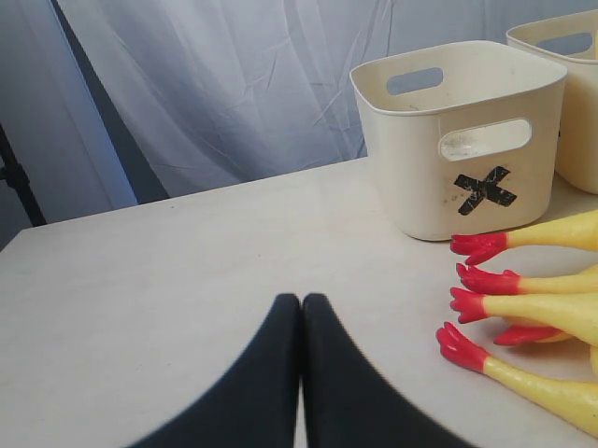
between the red chicken feet seen at (479, 246) and the spot at pixel (239, 245) which is further from camera
Return JSON.
Answer: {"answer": "spot at pixel (239, 245)"}
Tell me how far into the scene the spot at pixel (252, 325) sits, measured from the camera. Report lengths in inches. Return JSON.
Answer: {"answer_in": 16}
What depth would a depth sensor at the camera report for the spot at pixel (114, 64)? Report lengths in inches. Return JSON.
Answer: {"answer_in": 33}
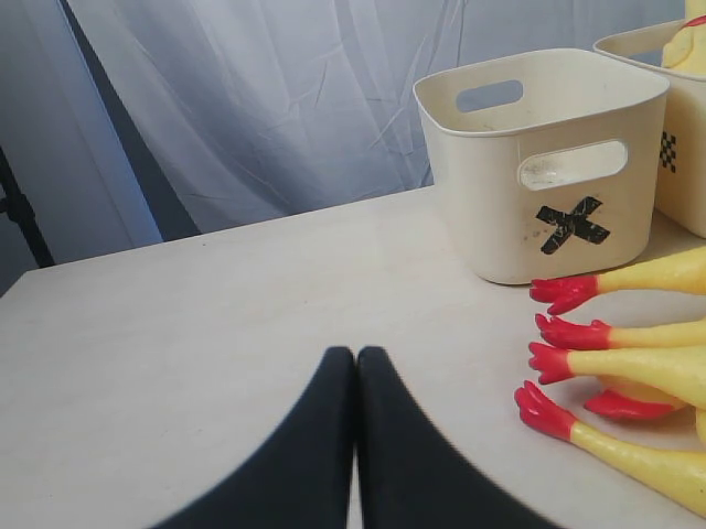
between the red feet seen at (557, 357) and the spot at pixel (630, 185) which is further from camera
Return JSON.
Answer: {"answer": "spot at pixel (630, 185)"}
Tell me how far into the scene the spot at pixel (24, 216) sits, measured from the camera. Report lengths in inches. Return JSON.
Answer: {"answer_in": 31}
What depth would a depth sensor at the camera report for the spot at pixel (157, 122)? Report lengths in inches. Return JSON.
Answer: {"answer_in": 35}
